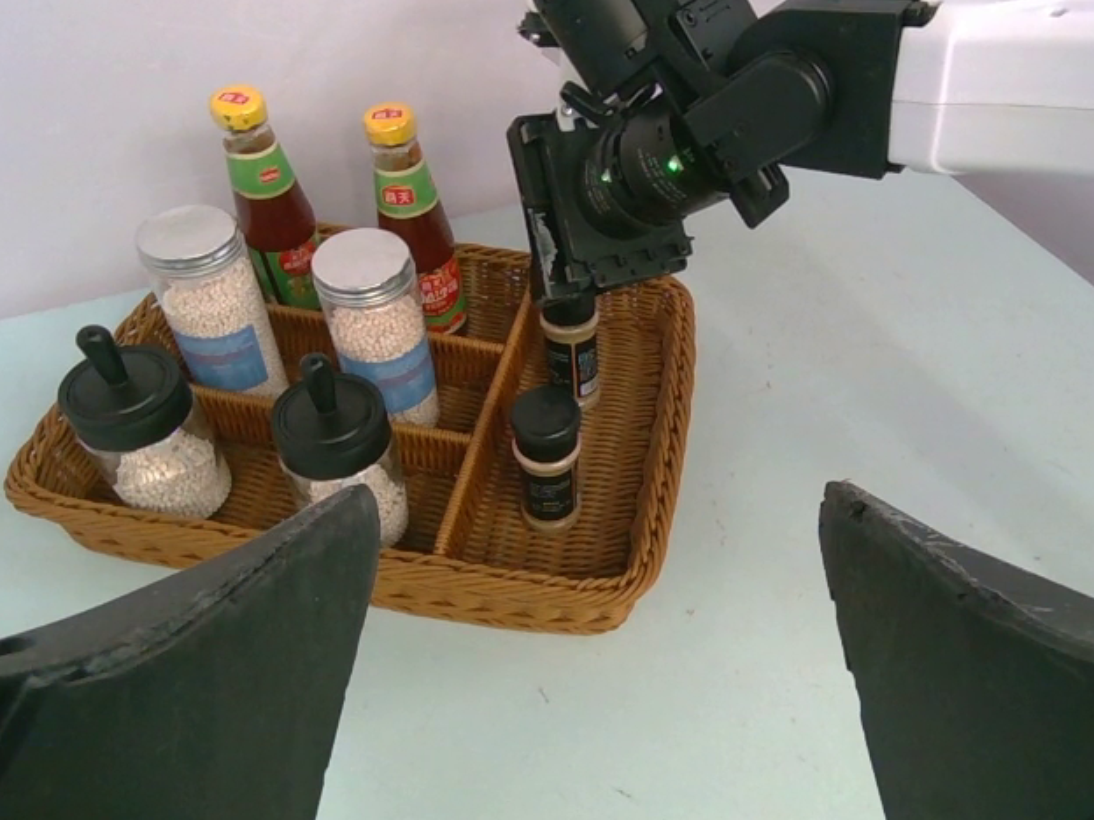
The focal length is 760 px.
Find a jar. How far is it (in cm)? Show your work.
Pixel: (191, 251)
Endpoints: (176, 209), (246, 392)
Size in the image = sqrt((246 - 176)^2 + (392 - 209)^2) = 196 px
Actual size ≈ 12.4 cm
Depth = focal length * actual size / size in the image = 760 * 12.4 / 196 = 48.1 cm
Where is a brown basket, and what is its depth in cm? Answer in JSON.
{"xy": [475, 572], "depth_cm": 41.7}
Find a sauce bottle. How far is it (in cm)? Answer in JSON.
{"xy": [276, 216], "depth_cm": 52.8}
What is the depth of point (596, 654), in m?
0.455
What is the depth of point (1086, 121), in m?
0.236
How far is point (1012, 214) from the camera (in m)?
0.846
